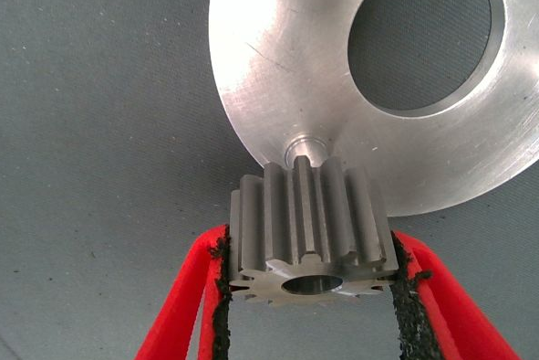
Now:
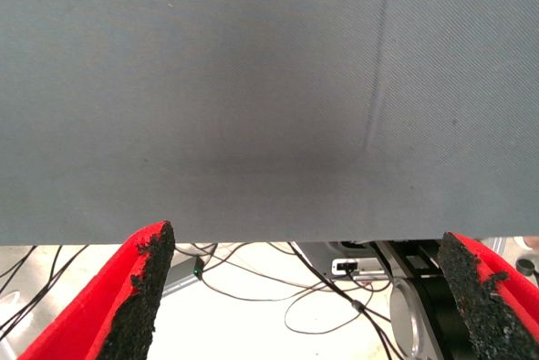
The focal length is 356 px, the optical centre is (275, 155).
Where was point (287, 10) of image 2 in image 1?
out of view
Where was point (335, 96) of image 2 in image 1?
out of view
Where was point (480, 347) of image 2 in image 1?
on the gripper
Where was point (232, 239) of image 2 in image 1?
out of view
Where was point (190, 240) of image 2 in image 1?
out of view
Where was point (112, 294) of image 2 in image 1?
on the gripper
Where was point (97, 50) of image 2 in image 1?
out of view
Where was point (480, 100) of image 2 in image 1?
out of view
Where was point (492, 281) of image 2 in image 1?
on the gripper
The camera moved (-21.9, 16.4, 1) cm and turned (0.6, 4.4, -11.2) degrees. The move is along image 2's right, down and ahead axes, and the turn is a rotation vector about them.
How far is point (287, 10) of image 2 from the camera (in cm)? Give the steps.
Match in image 1: out of view, so can't triangulate
Estimated depth ≈ 17.0 cm
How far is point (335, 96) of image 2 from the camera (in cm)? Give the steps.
Match in image 1: out of view, so can't triangulate
Estimated depth ≈ 19.1 cm
